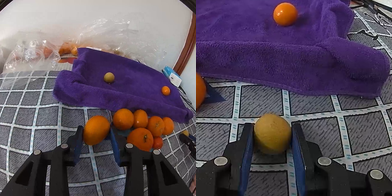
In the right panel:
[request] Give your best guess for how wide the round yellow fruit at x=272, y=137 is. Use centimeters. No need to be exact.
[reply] Best guess: 2 centimeters.
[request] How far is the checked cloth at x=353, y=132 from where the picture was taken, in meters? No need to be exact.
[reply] 0.12 meters.
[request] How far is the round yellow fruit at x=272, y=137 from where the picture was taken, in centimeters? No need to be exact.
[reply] Its depth is about 10 centimeters.
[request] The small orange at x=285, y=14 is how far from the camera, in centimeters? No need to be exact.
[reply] It's 20 centimeters away.
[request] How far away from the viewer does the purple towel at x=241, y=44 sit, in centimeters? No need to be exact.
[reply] About 14 centimeters from the camera.
